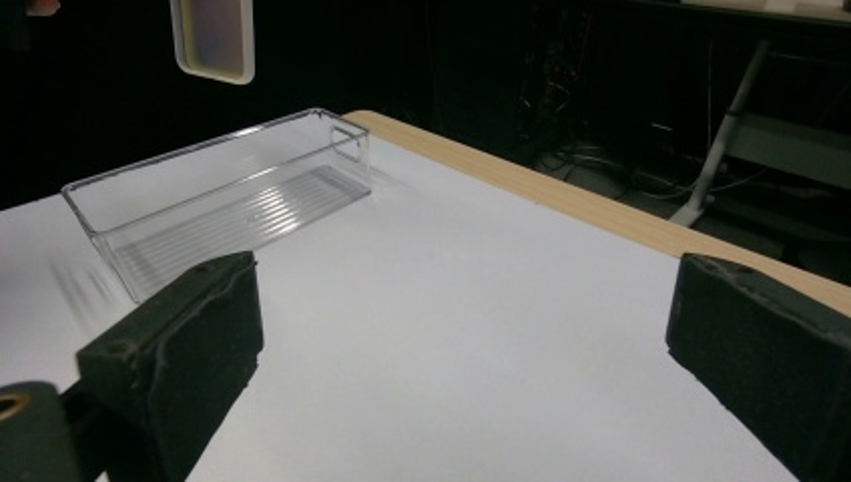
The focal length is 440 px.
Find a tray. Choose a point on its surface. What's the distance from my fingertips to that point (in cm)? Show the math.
Where the fingertips would meet: pixel (459, 265), depth ~ 11.2 cm
Tray: pixel (213, 223), depth ~ 43.8 cm
Ahead = object depth - fingertip depth = 43.8 - 11.2 = 32.6 cm
Right of the fingertips ~ -22.2 cm
Down from the fingertips ~ -2.3 cm
Total distance = sqrt(ahead**2 + right**2 + down**2) = sqrt(32.6**2 + (-22.2)**2 + (-2.3)**2) = 39.5 cm
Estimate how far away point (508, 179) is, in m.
0.55
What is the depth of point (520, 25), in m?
1.47
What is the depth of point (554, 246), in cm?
40.9
